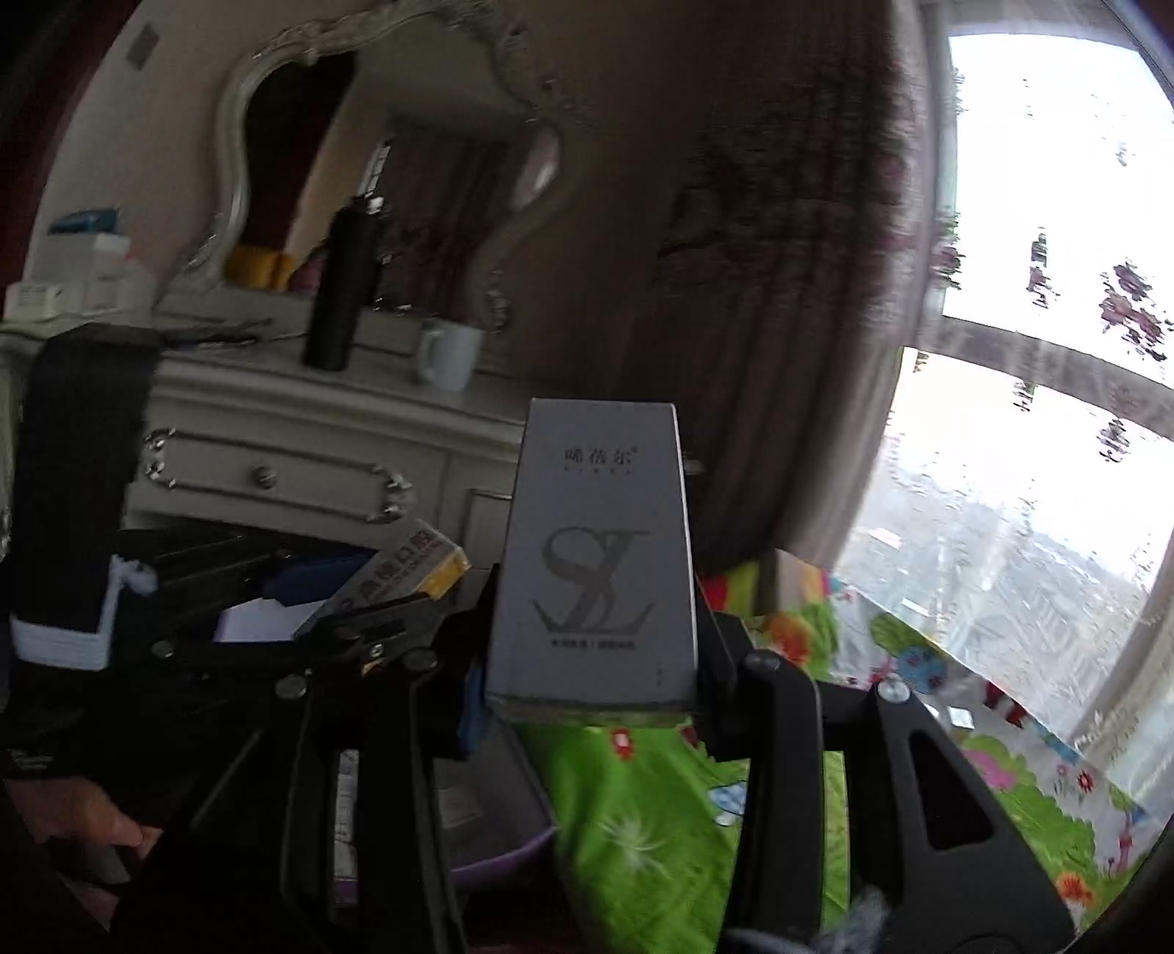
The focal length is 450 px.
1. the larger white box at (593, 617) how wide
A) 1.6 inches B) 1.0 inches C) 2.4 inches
A)
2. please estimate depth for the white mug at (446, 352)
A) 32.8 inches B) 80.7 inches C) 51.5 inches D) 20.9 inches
D)
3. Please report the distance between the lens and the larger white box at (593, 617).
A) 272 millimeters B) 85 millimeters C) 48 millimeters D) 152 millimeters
B)
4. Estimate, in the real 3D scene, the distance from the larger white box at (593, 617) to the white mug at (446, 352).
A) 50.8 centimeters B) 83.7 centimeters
A)
